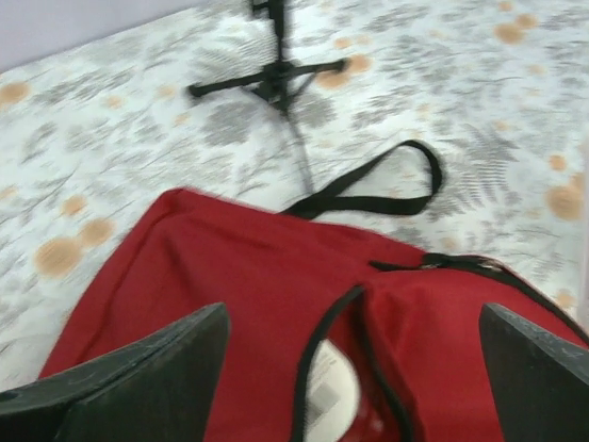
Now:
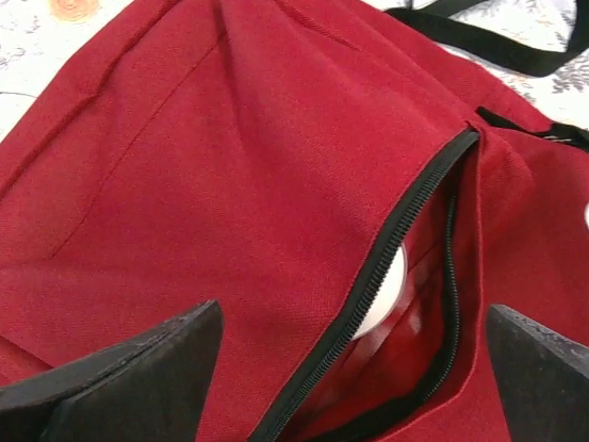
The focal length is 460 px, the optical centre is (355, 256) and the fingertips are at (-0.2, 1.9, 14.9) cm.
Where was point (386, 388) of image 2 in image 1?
out of view
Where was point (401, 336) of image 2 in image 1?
[369, 438]
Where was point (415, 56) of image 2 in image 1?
[314, 237]
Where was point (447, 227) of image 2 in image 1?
[368, 353]
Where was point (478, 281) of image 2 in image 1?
[407, 385]
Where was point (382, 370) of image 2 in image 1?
out of view
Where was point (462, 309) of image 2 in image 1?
[405, 405]
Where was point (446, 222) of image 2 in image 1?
[366, 350]
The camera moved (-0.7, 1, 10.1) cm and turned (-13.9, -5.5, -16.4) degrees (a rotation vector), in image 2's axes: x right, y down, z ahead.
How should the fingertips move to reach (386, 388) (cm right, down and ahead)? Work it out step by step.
Same point in image 1: out of view, so can't triangulate
Estimated depth ≈ 22.7 cm
Right of the camera = (x - centre x) × depth / focal length = (386 - 355) × 22.7 / 460 = 1.5 cm
Down from the camera = (y - centre y) × depth / focal length = (388 - 256) × 22.7 / 460 = 6.5 cm
From the fingertips = (right, down, depth) - fingertips = (1.5, 6.5, 22.7) - (-0.2, 1.9, 14.9) = (1.7, 4.6, 7.8) cm
Would the fingertips close on that exact spot? no
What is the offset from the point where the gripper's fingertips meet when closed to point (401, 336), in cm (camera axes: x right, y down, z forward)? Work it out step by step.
Same point in image 1: (369, 438)
Lens distortion: small
With the camera's turn undone = (369, 438) rotated by (13.9, 5.5, 16.4) degrees = (377, 323)
Disparity in x = 377 - 401 = -24 px
Pixels from centre = 377 - 355 = 22 px
Depth = (focal length × move right - pixels from centre × move ahead) / disparity = (460 × (-0.7) - 22 × 10.1) / (-24) = (-322 - 222.2) / (-24) = -544.2 / (-24) = 22.7 cm
Right of the camera = (x - centre x) × depth / focal length = (401 - 355) × 22.7 / 460 = 2.3 cm
Down from the camera = (y - centre y) × depth / focal length = (336 - 256) × 22.7 / 460 = 3.9 cm
From the fingertips = (right, down, depth) - fingertips = (2.3, 3.9, 22.7) - (-0.2, 1.9, 14.9) = (2.5, 2.0, 7.8) cm
Would the fingertips close on that exact spot? no
